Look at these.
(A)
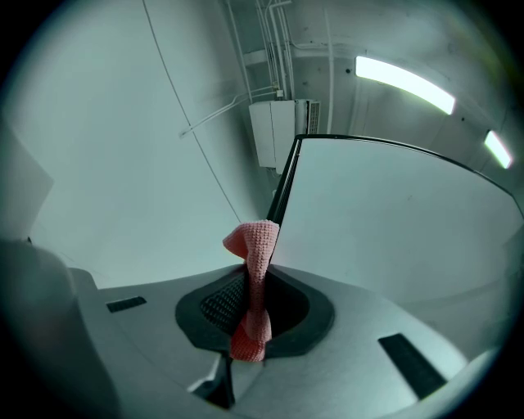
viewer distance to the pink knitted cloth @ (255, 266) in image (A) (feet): 0.3
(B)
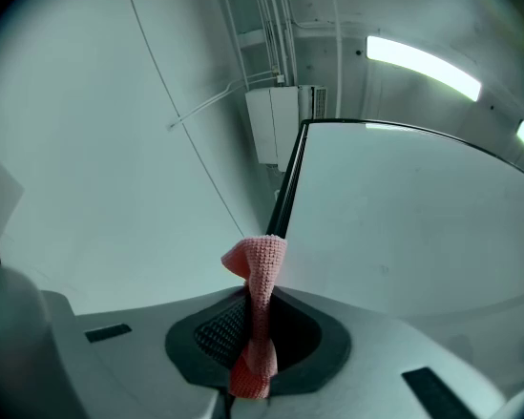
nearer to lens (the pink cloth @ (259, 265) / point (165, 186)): pink cloth @ (259, 265)
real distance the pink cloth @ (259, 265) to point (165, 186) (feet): 3.3
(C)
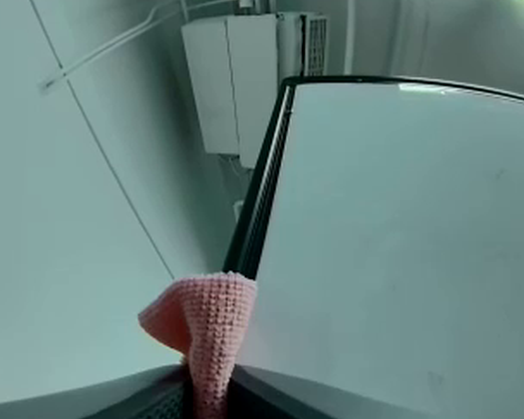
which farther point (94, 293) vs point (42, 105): point (94, 293)
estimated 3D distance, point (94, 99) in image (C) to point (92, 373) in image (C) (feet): 4.3
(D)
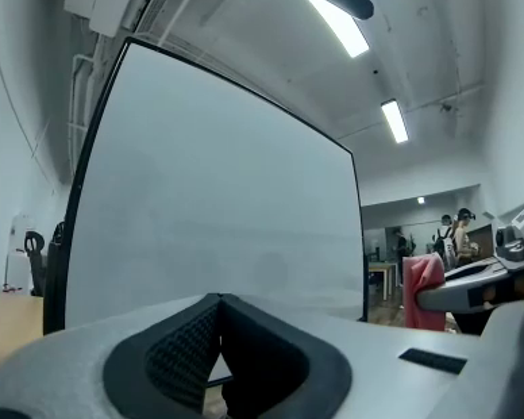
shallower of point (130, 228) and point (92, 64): point (130, 228)
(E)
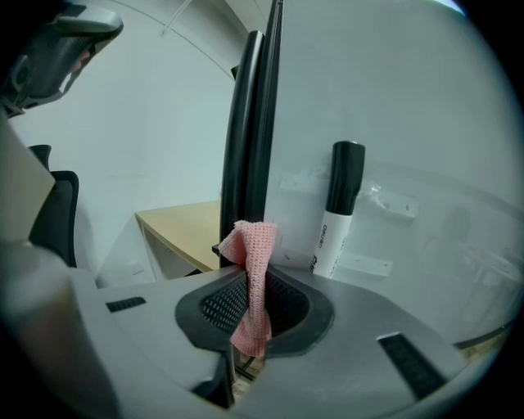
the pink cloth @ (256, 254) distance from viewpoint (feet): 0.3
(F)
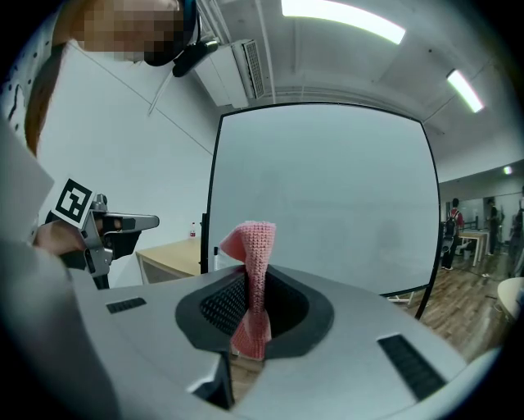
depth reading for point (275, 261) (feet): 1.6
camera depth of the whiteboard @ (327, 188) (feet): 1.5
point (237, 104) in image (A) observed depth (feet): 4.4
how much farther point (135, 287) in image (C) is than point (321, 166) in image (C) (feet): 3.8
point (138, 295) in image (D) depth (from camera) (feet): 1.1
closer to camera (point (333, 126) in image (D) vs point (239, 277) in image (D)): point (239, 277) in image (D)
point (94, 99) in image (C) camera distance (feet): 3.2
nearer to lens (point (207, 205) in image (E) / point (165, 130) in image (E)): point (165, 130) in image (E)
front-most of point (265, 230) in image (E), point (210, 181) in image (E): point (265, 230) in image (E)
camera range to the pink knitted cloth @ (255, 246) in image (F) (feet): 0.3
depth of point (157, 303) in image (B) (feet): 2.6
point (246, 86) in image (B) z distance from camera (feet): 4.3
